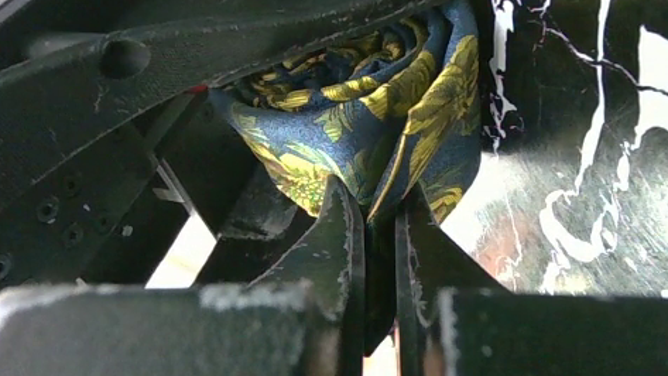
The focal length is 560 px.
jaw tip to the fabric at (377, 109) distance ... 3.2 cm
